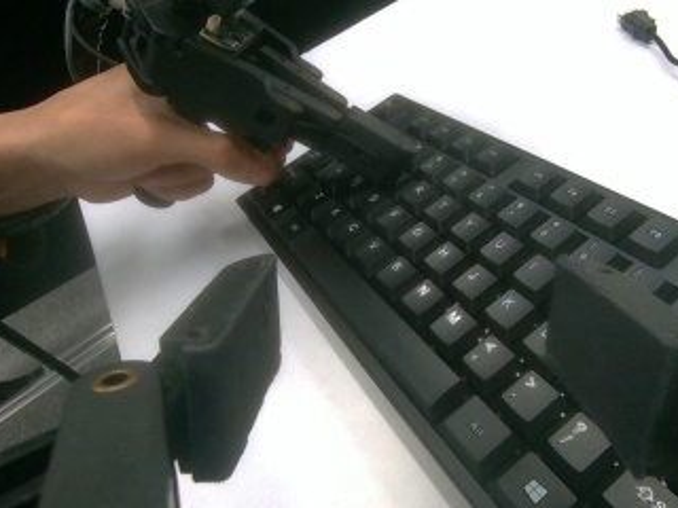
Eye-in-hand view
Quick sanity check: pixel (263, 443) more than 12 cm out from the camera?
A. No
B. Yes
B
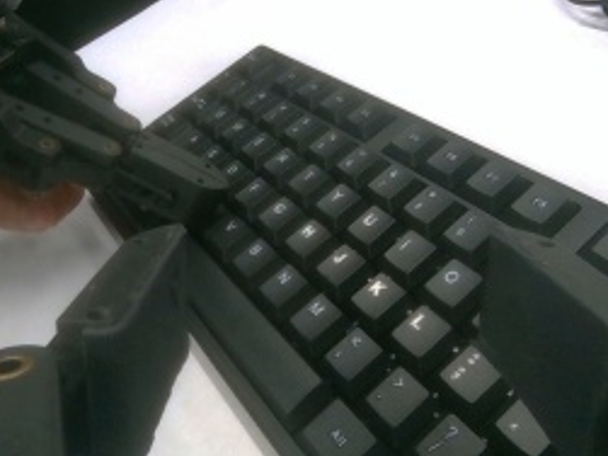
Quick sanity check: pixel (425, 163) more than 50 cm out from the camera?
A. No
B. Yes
A
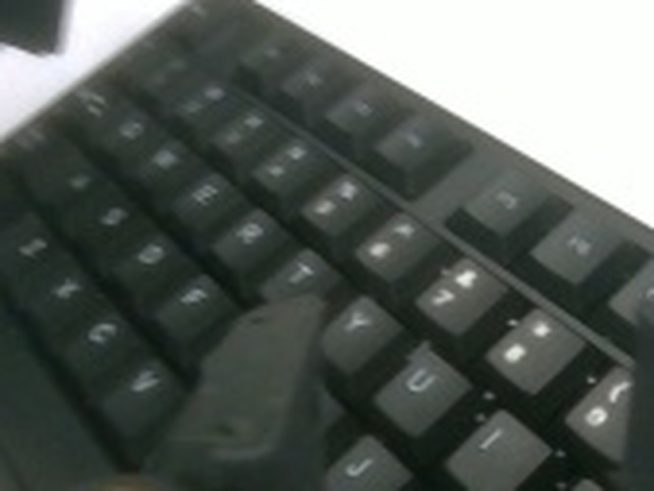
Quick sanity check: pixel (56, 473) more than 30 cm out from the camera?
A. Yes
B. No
B
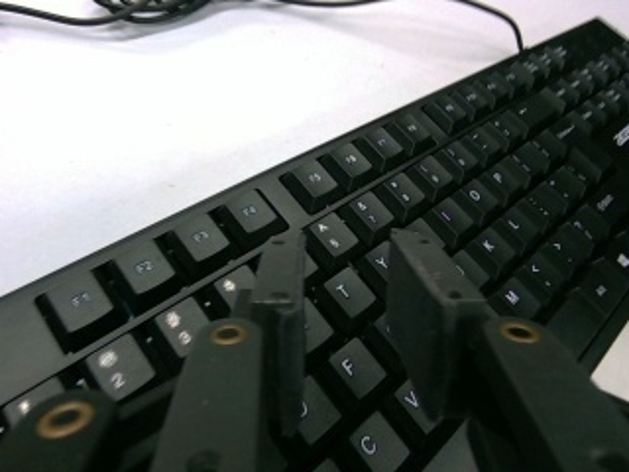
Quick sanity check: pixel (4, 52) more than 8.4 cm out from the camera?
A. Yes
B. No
A
